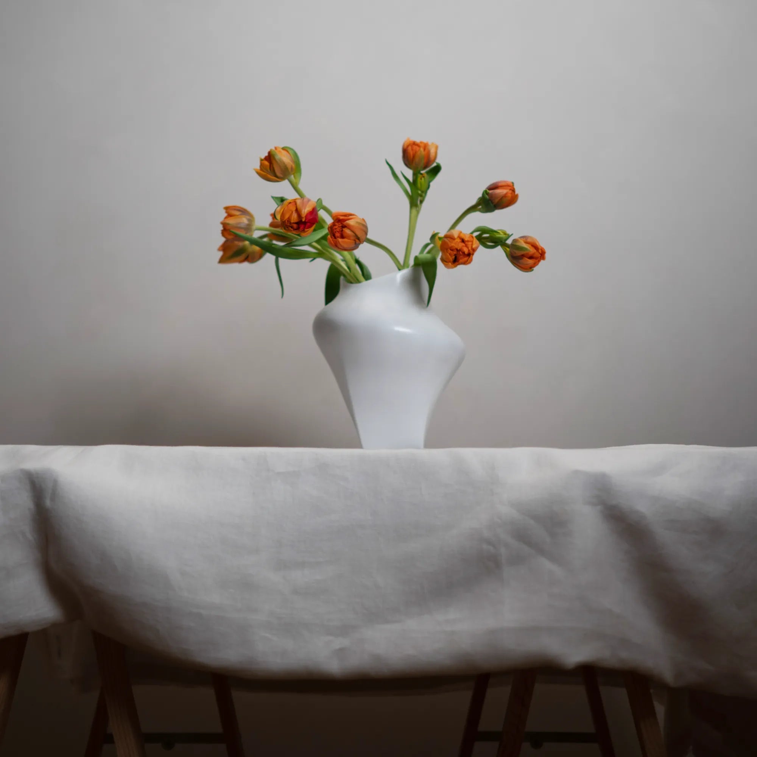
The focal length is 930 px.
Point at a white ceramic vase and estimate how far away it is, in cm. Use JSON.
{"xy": [388, 355], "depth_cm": 129.5}
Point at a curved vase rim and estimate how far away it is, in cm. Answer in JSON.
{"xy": [382, 277], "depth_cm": 134.6}
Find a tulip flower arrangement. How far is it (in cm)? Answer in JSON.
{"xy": [352, 230], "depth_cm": 129.1}
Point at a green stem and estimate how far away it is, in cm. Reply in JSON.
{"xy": [411, 232], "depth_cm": 144.3}
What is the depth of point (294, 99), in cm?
195.1
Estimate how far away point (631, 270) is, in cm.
193.3
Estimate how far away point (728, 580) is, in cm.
98.9
